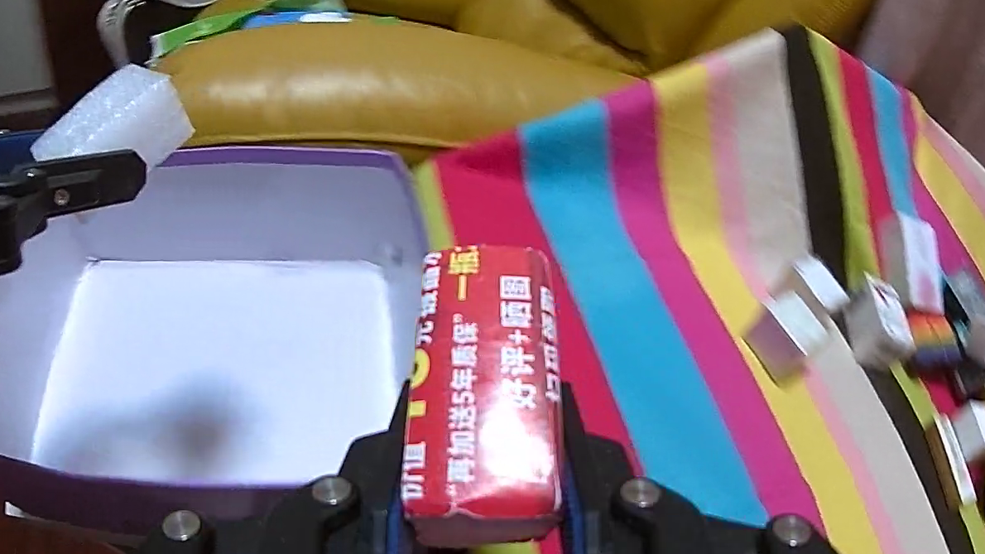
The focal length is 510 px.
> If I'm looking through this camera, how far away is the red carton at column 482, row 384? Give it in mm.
92 millimeters
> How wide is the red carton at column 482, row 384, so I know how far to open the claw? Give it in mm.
28 millimeters
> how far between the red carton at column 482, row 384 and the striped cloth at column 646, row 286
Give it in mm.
248 millimeters
